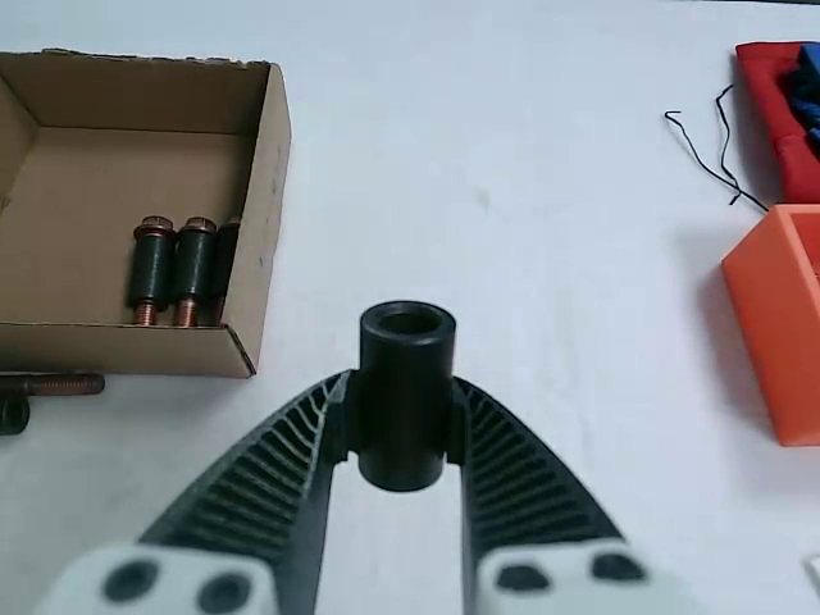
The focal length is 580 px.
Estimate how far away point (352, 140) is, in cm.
35.1
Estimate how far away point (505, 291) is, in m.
0.30
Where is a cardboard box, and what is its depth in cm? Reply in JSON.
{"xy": [112, 141], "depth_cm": 33.3}
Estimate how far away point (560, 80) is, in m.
0.40
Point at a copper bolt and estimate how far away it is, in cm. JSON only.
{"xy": [27, 385], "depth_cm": 25.6}
